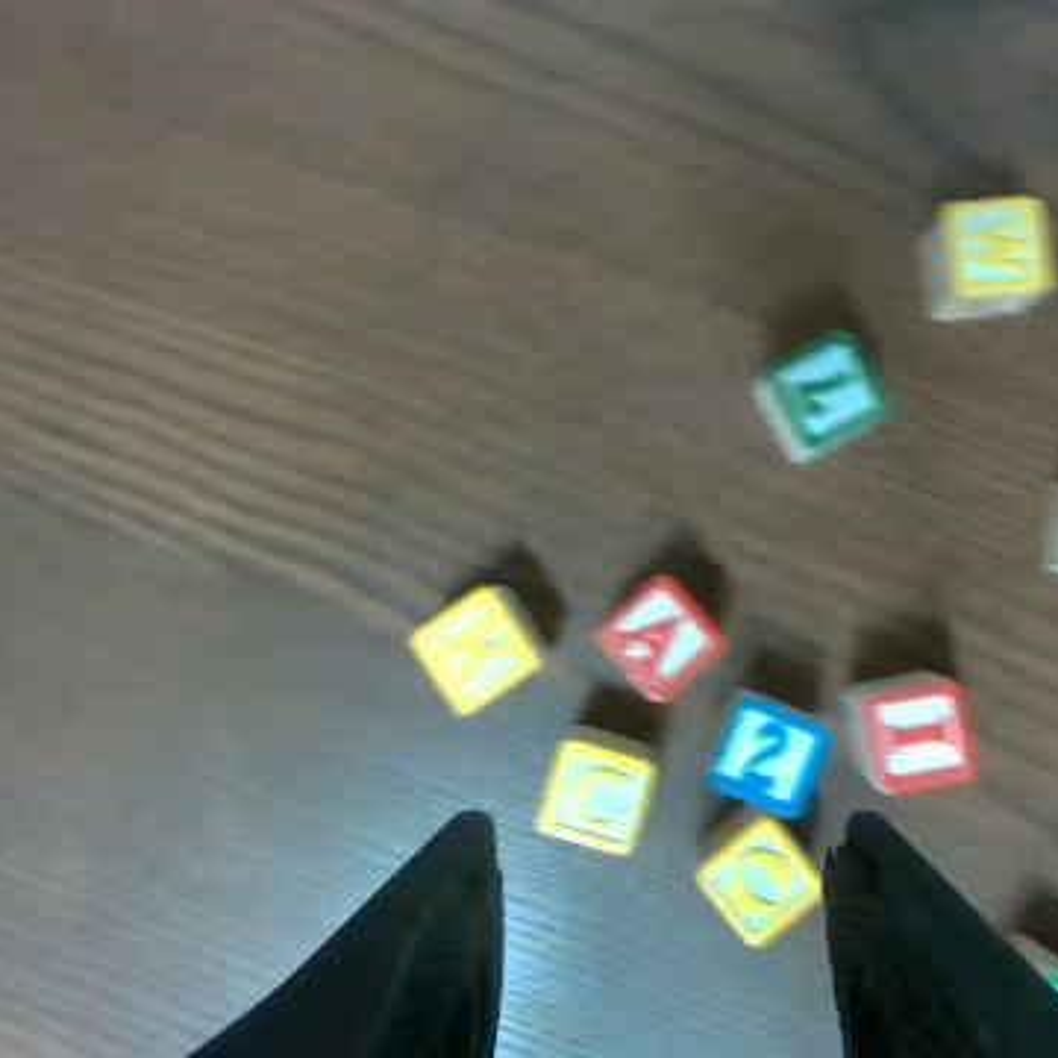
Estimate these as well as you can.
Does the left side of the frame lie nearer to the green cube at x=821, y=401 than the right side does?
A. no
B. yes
A.
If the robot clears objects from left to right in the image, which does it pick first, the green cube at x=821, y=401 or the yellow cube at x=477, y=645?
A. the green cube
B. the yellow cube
B.
